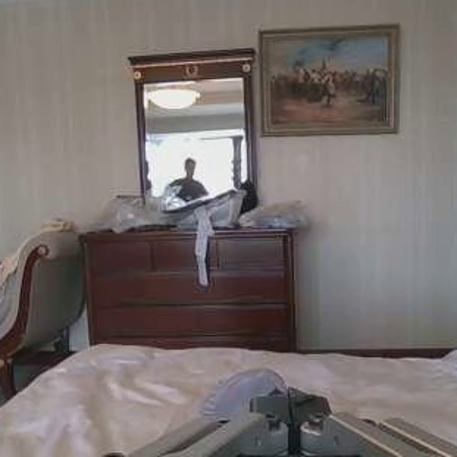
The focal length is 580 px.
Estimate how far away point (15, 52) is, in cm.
358.0
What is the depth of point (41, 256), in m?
2.94
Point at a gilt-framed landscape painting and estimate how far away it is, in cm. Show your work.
Pixel: (326, 78)
Endpoints: (261, 82), (396, 78)
Apparent span = sqrt((396 - 261)^2 + (82 - 78)^2) = 135 px
Real span: about 79.0 cm
Distance from the camera = focal length * real span / apparent span = 580 * 79.0 / 135 = 339.4 cm
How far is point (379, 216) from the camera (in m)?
3.47
